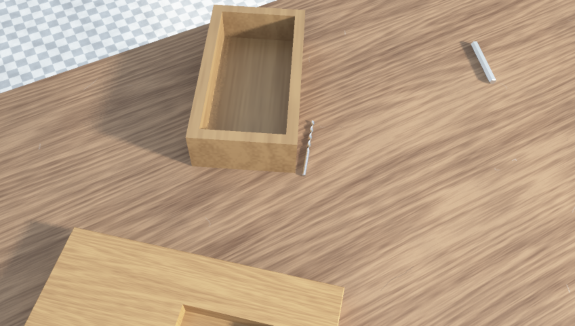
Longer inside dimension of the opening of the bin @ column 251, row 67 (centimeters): 13
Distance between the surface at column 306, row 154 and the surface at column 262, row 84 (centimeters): 8
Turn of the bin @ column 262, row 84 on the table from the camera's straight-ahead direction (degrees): 1
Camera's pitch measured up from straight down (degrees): 34
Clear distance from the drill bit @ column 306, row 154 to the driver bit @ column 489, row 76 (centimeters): 17
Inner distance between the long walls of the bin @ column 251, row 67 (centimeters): 6
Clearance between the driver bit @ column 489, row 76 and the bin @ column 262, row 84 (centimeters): 16
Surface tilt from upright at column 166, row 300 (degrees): 90
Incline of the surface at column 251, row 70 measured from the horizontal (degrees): 0
